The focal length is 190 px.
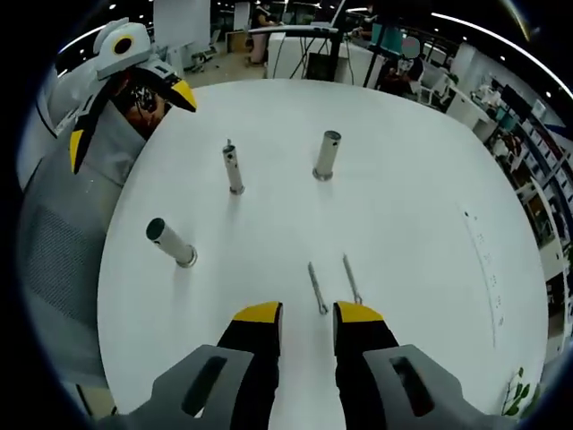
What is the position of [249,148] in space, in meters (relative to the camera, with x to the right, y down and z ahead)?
(-0.071, -0.105, 0.262)

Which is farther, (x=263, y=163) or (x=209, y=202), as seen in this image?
(x=263, y=163)

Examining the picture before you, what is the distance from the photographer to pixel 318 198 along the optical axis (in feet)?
0.74

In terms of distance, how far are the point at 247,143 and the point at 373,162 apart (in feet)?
0.65

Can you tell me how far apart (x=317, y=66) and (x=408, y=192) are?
1891mm

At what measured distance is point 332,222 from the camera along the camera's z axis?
0.688 feet

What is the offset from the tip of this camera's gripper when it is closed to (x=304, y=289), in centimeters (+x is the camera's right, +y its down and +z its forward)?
(0.3, 0.4, 4.4)

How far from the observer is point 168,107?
62.6 centimetres

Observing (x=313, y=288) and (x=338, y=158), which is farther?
(x=338, y=158)

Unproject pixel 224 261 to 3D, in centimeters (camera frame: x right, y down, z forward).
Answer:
(-7.3, 4.1, 17.6)

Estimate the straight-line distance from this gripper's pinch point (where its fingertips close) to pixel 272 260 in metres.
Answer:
0.07

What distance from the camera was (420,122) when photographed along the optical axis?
0.41m

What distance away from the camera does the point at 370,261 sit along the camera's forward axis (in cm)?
19.0

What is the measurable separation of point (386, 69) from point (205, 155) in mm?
2205

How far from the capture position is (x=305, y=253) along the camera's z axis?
18.8 centimetres

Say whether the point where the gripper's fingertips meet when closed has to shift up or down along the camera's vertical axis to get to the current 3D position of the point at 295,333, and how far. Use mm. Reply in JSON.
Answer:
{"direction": "down", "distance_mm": 39}

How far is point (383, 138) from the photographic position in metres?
0.32

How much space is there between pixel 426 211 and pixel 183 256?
12.26 inches

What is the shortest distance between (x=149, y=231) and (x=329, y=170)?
20.5 centimetres

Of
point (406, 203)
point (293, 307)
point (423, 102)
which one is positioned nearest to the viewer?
point (293, 307)

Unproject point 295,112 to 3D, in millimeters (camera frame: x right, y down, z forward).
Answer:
(-5, -208, 329)

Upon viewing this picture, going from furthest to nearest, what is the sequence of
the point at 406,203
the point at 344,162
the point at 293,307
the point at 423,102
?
the point at 423,102, the point at 344,162, the point at 406,203, the point at 293,307

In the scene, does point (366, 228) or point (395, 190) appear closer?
point (366, 228)

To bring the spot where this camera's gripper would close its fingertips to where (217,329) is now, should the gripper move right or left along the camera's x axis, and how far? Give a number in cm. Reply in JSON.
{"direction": "left", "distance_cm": 7.7}

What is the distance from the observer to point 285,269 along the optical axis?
0.585 feet

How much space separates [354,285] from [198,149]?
28.6 cm

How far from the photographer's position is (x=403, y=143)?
0.32 metres
